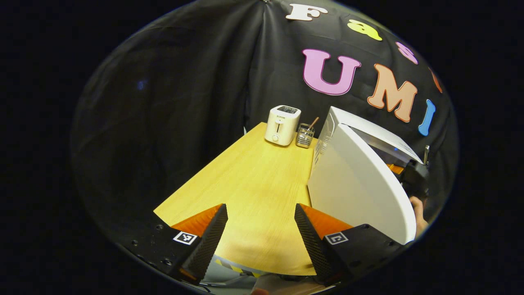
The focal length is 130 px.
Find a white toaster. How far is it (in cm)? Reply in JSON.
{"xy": [281, 124], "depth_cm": 52.5}
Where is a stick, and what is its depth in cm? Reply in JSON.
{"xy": [313, 123], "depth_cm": 62.0}
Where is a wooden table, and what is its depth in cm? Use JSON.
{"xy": [253, 184], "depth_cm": 37.5}
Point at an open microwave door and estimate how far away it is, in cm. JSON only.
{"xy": [360, 192], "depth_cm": 15.4}
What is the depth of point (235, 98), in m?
0.68
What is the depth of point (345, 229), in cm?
7.4
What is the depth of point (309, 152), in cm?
58.4
